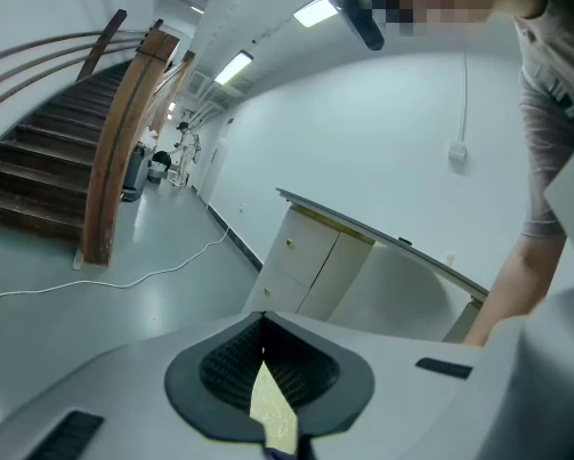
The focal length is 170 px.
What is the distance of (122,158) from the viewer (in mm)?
571

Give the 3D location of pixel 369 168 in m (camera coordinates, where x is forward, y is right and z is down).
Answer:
(1.041, 0.530, -0.391)

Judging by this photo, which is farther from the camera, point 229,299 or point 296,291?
point 229,299

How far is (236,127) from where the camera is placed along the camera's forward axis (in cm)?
279.6

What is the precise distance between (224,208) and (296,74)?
82.61 inches

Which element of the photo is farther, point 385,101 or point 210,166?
point 210,166

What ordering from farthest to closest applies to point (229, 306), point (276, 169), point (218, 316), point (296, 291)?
1. point (276, 169)
2. point (229, 306)
3. point (218, 316)
4. point (296, 291)

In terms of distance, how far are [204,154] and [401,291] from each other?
475.8 centimetres

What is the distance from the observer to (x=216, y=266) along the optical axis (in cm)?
131.6

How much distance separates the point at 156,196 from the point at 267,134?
187.6 cm

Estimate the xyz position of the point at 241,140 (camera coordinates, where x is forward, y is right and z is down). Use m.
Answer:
(2.495, -0.695, -1.419)

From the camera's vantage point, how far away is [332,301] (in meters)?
0.65

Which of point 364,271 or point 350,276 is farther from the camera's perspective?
point 364,271

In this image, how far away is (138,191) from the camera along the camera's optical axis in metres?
1.67

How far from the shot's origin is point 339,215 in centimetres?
49.1

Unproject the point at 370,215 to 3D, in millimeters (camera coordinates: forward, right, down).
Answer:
(988, 493, -87)

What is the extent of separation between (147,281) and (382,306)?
50.49 inches

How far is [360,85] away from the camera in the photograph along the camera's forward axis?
1.16 meters

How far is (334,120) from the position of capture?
129.4 centimetres

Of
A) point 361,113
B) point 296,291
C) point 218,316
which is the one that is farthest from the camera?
point 361,113

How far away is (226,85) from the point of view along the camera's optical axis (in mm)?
2646

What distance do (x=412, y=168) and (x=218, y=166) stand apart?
3.04 metres

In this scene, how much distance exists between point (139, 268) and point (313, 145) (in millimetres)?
1605
